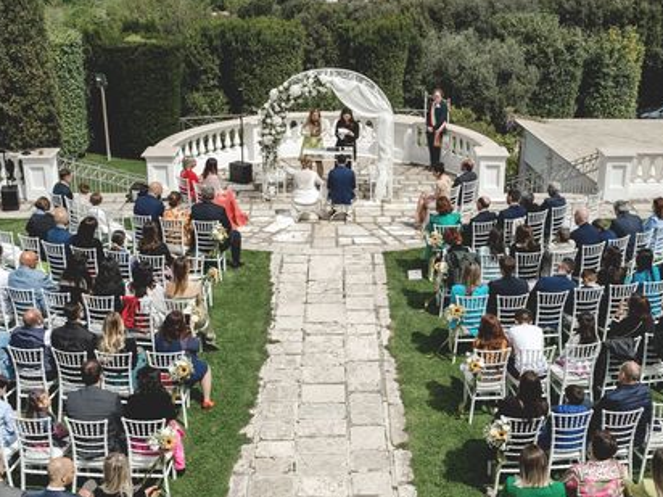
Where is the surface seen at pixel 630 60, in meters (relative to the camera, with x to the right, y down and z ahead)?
(14.10, -8.89, 43.31)

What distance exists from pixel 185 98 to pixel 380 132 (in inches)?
609

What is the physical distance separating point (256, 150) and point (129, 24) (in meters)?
18.1

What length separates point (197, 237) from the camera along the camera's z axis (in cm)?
1377

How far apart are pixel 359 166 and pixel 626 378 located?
11.9 metres

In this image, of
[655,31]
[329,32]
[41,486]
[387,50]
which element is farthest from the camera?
[655,31]

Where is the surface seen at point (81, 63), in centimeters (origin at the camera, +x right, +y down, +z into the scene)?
(-726, -537, 2700)

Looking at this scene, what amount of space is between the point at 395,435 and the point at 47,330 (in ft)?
13.8

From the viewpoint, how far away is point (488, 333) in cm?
1000

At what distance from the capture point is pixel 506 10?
165ft

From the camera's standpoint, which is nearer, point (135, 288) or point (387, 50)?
point (135, 288)

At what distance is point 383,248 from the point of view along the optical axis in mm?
15398

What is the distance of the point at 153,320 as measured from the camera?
11135 mm

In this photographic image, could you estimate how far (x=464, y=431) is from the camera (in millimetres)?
10019

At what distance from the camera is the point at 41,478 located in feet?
30.1

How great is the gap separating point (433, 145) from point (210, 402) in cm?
1083

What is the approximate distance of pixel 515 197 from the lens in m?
13.8

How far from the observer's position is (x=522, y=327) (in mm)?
10054

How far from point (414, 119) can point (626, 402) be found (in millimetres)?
13043

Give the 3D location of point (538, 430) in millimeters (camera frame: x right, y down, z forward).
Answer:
(1955, 1719, 8680)

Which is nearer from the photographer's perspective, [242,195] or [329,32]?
[242,195]

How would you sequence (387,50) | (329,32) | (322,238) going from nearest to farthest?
(322,238), (387,50), (329,32)

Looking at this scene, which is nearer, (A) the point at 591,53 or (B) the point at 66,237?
(B) the point at 66,237
